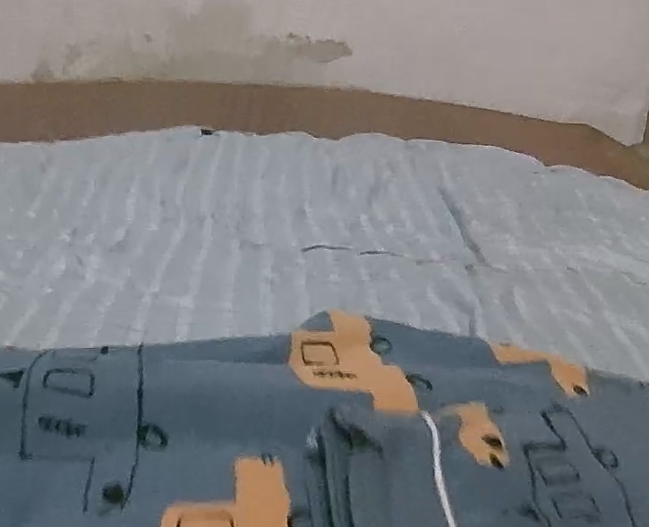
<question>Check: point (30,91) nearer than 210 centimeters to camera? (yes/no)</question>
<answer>yes</answer>
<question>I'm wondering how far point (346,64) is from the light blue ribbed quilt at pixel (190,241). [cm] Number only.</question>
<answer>110.2</answer>
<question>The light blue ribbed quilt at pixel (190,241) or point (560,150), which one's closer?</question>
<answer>light blue ribbed quilt at pixel (190,241)</answer>
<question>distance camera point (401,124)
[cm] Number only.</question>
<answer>110.4</answer>
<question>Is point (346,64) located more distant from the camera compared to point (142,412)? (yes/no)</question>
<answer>yes</answer>
